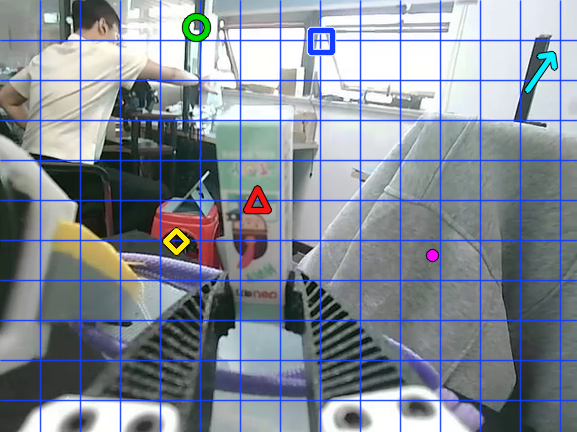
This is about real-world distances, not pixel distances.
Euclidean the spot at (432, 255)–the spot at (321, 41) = 2.5 m
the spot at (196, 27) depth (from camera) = 3.2 m
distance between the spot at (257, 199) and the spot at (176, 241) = 2.0 m
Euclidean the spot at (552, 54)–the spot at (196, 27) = 2.4 m
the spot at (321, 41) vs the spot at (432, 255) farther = The spot at (321, 41)
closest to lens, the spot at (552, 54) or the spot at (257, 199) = The spot at (257, 199)
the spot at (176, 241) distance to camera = 2.1 m
